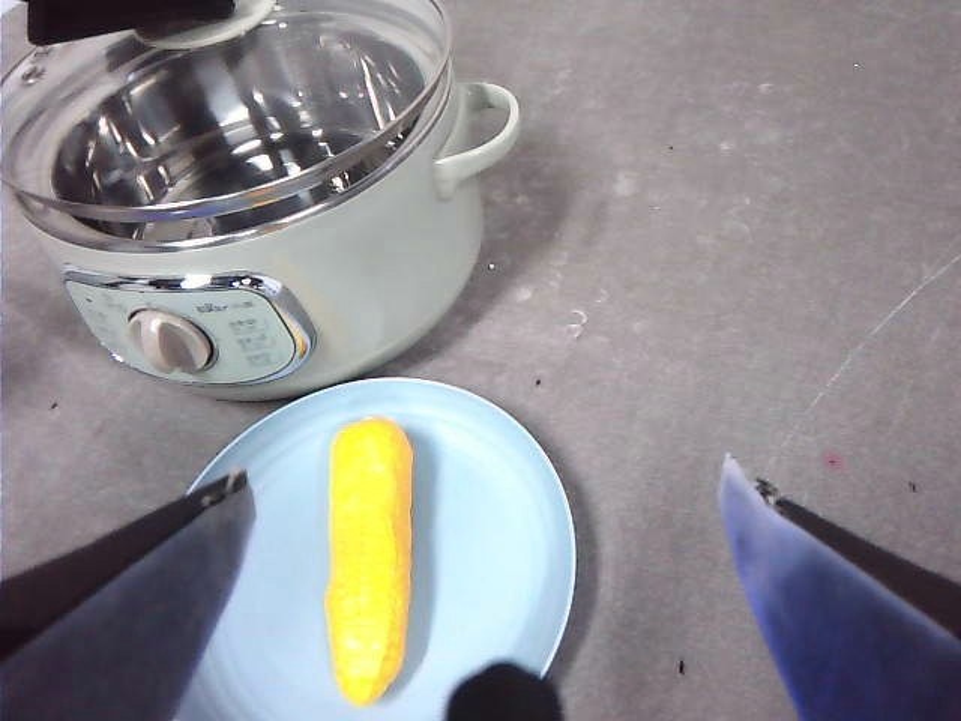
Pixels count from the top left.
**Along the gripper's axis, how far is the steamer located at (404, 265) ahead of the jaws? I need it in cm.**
23.0 centimetres.

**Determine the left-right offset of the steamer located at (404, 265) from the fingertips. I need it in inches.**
Something like 1.8 inches left.

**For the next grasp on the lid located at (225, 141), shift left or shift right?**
Left!

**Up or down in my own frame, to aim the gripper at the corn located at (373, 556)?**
To aim directly at the corn located at (373, 556), the end effector must shift, in its own frame, down.

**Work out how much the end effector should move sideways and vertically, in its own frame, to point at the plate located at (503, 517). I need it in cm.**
Move the gripper 0.6 centimetres right and 12.5 centimetres down.

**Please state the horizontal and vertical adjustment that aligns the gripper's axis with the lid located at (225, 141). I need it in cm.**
To line the gripper up with the lid located at (225, 141) in its own frame, it should move 17.9 centimetres left and 4.3 centimetres up.

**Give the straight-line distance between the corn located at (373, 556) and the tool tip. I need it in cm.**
18.8 centimetres in a straight line.

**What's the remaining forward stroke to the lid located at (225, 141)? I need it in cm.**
Around 36.5 centimetres forward.

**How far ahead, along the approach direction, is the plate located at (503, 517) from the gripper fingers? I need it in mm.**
Still 173 millimetres.

